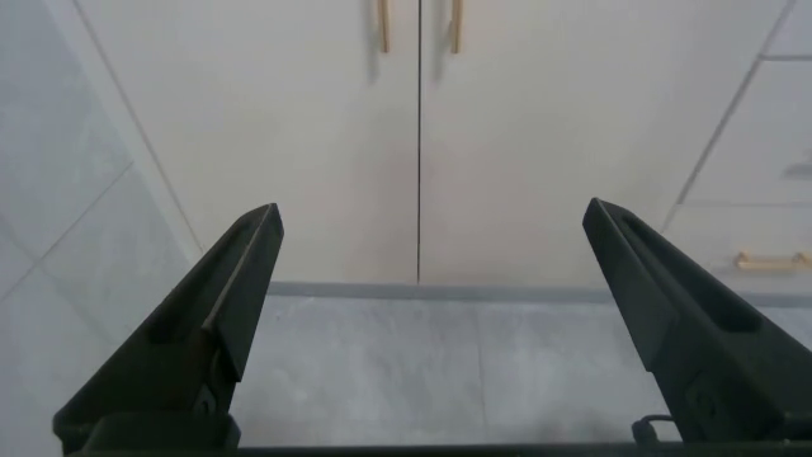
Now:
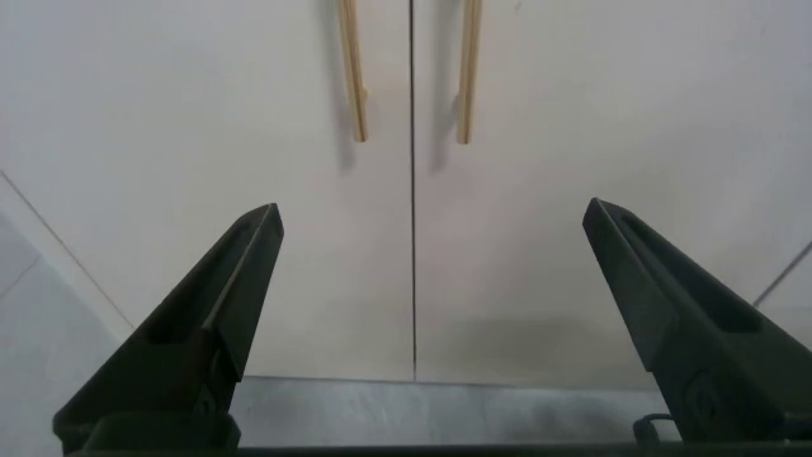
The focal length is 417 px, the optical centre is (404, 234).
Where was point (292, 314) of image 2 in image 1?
[325, 210]
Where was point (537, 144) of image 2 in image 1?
[504, 57]
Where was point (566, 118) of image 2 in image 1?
[523, 37]
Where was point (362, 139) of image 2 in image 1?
[385, 49]
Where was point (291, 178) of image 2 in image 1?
[335, 84]
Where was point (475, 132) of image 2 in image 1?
[462, 48]
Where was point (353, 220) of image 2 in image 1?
[377, 120]
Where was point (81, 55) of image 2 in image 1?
out of view
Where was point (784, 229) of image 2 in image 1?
[686, 130]
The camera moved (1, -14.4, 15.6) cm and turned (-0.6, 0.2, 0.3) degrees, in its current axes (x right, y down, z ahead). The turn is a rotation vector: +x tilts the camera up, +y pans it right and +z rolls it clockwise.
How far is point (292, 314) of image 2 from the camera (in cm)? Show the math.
Same point in image 1: (325, 210)
Lens distortion: small
Corrected for the turn = (325, 210) rotated by (0.6, -0.2, -0.3) degrees = (323, 206)
Shift in y = 206 - 314 = -108 px
Pixels from centre = 206 - 234 = -28 px
Depth = (focal length · move down - pixels from centre · move ahead) / shift = (417 · (-14.4) - (-28) · 15.6) / (-108) = (-6004.8 - (-436.8)) / (-108) = -5568 / (-108) = 51.6 cm
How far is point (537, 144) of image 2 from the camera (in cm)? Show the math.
Same point in image 1: (504, 57)
Lens distortion: small
Corrected for the turn = (504, 57) rotated by (0.6, -0.2, -0.3) degrees = (502, 51)
Shift in y = 51 - 144 = -93 px
Pixels from centre = 51 - 234 = -183 px
Depth = (focal length · move down - pixels from centre · move ahead) / shift = (417 · (-14.4) - (-183) · 15.6) / (-93) = (-6004.8 - (-2854.8)) / (-93) = -3150 / (-93) = 33.9 cm
